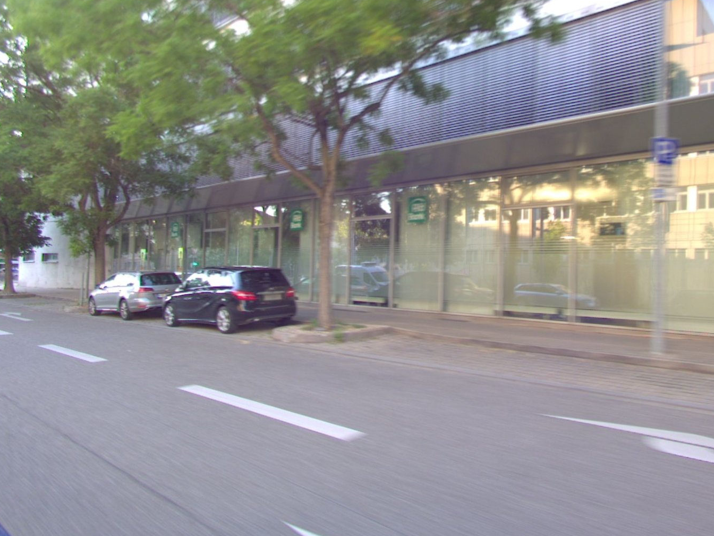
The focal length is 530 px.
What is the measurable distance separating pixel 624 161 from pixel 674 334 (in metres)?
3.57

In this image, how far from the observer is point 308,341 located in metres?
10.4

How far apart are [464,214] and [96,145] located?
34.8ft

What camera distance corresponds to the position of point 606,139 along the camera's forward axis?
10.0 meters

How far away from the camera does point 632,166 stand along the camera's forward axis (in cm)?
1080

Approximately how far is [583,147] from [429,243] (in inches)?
207

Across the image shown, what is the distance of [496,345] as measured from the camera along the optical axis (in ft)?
31.0

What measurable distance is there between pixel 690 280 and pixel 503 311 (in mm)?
4250

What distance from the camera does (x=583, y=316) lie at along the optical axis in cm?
1153

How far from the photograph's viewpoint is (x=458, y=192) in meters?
14.0

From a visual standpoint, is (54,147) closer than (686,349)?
No

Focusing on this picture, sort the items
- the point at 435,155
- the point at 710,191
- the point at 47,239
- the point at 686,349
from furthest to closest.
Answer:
the point at 47,239, the point at 435,155, the point at 710,191, the point at 686,349

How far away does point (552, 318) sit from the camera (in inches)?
477

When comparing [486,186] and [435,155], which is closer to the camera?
[435,155]

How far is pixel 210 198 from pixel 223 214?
10.2ft

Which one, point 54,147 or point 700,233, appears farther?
point 54,147

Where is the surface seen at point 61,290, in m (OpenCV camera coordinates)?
(-18.25, 1.33, 34.68)

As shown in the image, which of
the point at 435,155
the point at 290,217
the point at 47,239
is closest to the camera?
the point at 435,155

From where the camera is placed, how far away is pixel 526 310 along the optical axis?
12.5 meters

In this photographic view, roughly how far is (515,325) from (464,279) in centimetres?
200

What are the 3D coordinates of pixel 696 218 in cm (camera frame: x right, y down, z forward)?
(668, -94, 989)

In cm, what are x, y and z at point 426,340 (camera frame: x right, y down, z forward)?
(142, 141, 1060)

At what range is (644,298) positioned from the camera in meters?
10.4
